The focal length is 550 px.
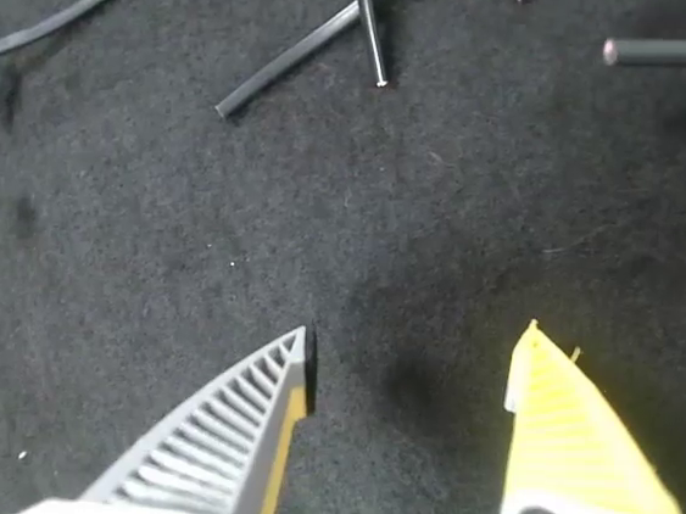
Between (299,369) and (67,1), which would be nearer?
(299,369)

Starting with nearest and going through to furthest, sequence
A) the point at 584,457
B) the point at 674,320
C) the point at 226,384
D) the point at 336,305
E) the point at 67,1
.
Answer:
1. the point at 584,457
2. the point at 226,384
3. the point at 674,320
4. the point at 336,305
5. the point at 67,1

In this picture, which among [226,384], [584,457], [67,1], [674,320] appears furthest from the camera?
[67,1]

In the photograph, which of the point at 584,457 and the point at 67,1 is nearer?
the point at 584,457

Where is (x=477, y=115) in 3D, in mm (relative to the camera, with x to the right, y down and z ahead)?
(34, -37, 143)

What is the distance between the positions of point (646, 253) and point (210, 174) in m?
0.117

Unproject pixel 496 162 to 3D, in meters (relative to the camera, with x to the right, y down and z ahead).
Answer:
(0.039, -0.024, 0.141)

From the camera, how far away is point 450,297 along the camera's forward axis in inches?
5.51

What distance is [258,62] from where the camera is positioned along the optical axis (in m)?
0.163

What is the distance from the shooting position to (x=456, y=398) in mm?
137

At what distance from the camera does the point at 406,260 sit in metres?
0.144

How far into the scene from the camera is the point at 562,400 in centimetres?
9.6

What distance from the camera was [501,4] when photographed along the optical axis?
14.5 centimetres

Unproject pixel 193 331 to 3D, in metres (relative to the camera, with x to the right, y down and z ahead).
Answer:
(-0.043, 0.022, 0.159)

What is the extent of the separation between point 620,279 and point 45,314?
0.164 m

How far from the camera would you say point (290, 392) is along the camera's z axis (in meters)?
0.108

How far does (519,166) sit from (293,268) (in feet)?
0.213

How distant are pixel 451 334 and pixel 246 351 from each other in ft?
0.185

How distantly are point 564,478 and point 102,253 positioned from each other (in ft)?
0.470

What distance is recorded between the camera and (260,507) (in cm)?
8.8

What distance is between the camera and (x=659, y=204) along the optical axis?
129mm

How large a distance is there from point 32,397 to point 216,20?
0.424 feet

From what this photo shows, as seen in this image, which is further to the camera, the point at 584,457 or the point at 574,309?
the point at 574,309
